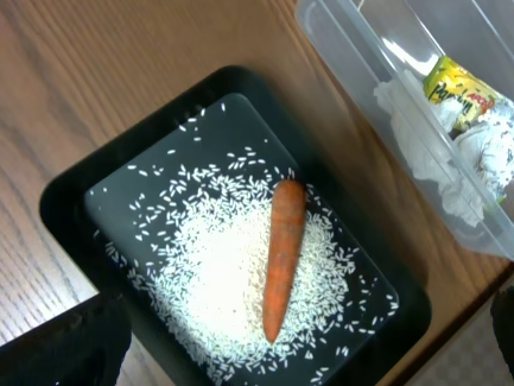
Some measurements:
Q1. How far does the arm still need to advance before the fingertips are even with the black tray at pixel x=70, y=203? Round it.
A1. Close to 0.18m.

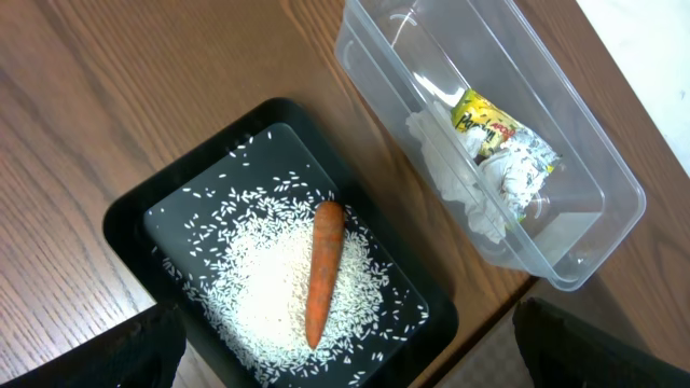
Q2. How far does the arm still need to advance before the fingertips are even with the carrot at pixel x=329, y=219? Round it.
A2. Close to 0.20m.

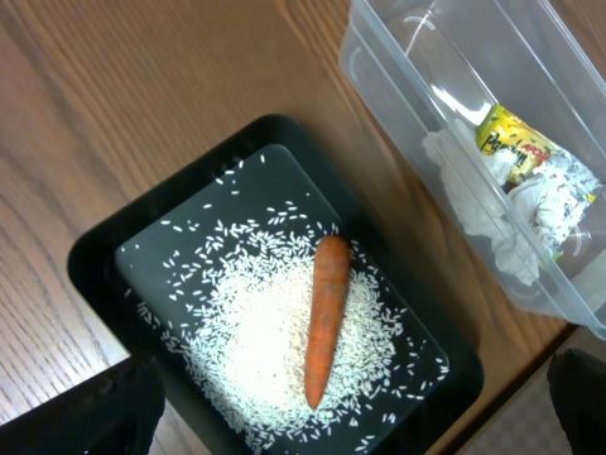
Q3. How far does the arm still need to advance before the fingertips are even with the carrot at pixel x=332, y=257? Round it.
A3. Close to 0.20m.

